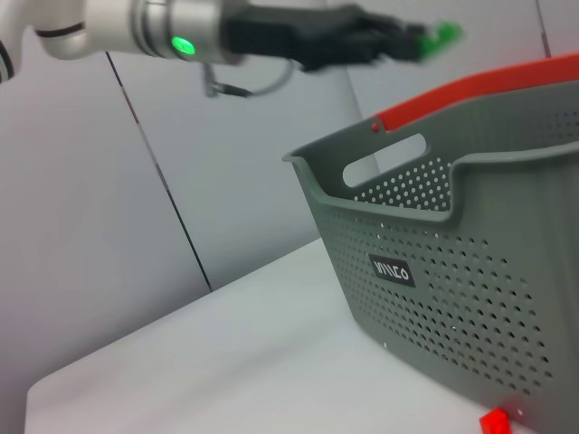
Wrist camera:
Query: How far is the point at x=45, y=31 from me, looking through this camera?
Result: Around 0.506m.
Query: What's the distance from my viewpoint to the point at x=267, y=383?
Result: Around 0.538m.
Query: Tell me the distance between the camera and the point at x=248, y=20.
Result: Around 0.469m.
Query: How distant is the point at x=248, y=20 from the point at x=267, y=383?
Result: Around 0.338m.
